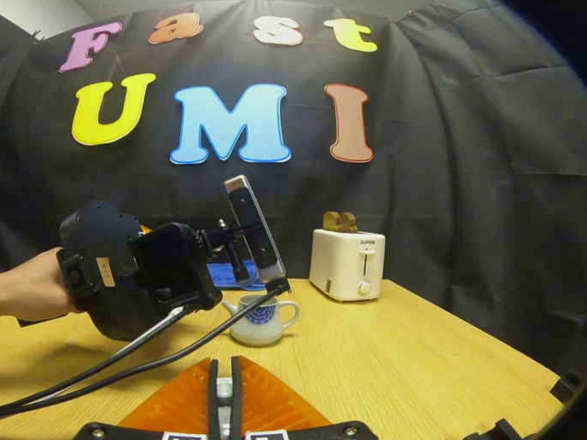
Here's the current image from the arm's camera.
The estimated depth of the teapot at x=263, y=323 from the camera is 0.348 meters.
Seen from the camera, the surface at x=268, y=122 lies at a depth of 0.781 meters.
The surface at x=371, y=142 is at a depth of 0.838 meters.
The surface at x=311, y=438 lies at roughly 0.059 meters from the camera.
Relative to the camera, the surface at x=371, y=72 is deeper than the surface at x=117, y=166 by 0.148 meters.
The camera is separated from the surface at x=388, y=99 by 0.855 meters.
